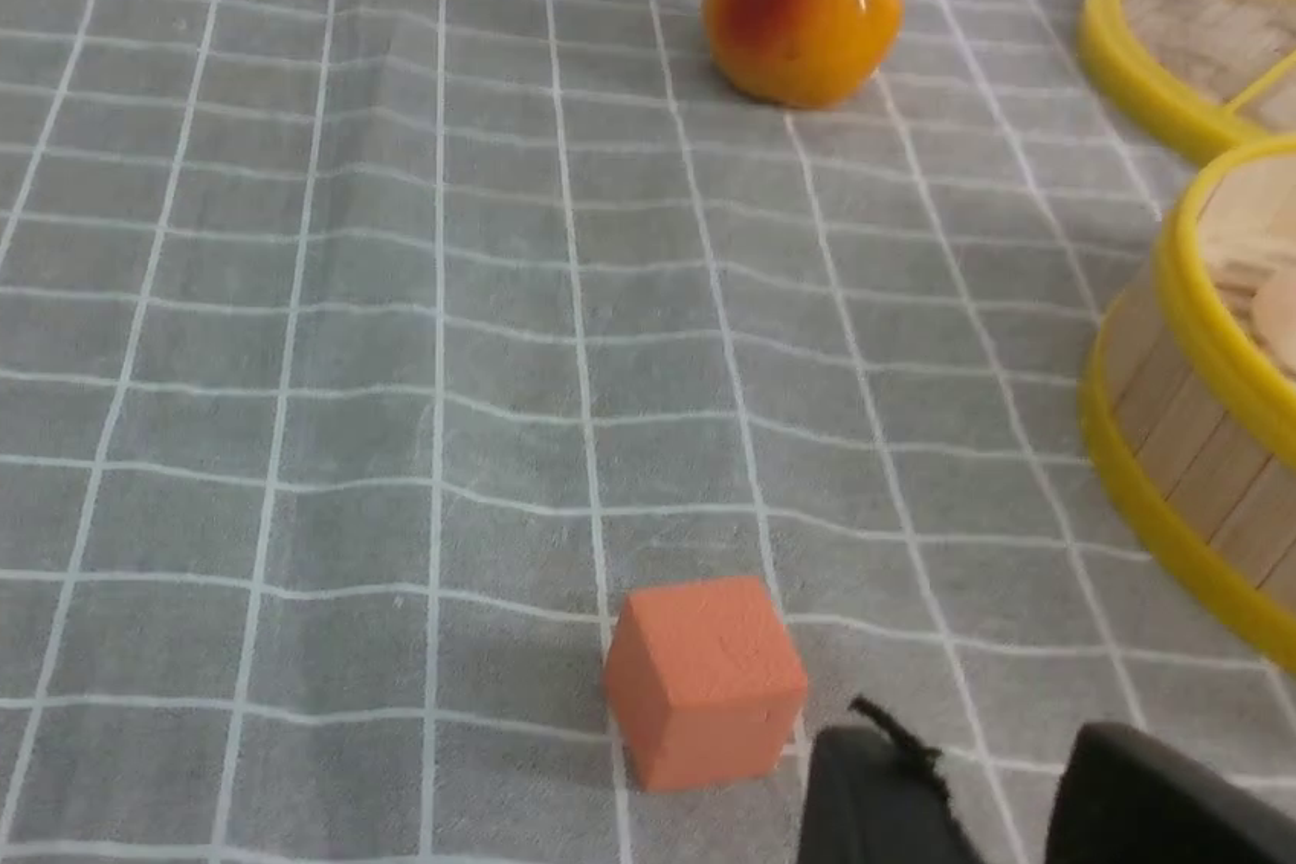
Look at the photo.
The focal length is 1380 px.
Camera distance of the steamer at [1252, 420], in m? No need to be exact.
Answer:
~0.38 m
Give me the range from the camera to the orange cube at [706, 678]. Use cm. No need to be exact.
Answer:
~32 cm
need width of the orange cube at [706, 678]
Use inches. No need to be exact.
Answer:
~2 in
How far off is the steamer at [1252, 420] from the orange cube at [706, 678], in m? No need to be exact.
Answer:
~0.18 m
